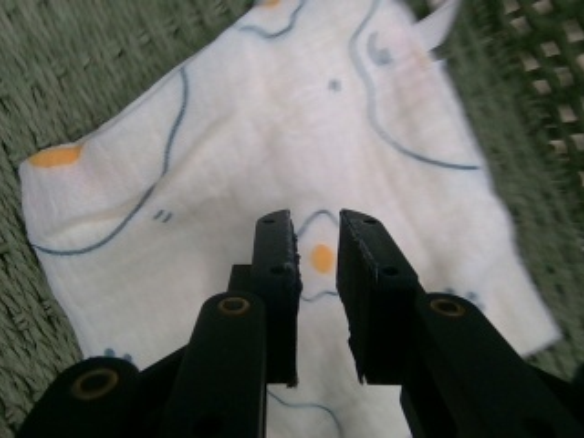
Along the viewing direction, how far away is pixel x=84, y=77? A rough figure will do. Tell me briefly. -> About 5 in.
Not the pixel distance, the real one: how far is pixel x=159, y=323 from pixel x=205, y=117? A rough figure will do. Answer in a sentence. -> The distance is about 3 in.
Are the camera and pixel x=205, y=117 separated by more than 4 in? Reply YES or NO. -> YES
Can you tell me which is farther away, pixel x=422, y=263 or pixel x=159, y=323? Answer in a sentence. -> I'd go with pixel x=422, y=263.
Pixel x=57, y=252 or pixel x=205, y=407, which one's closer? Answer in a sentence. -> Pretty sure it's pixel x=205, y=407.
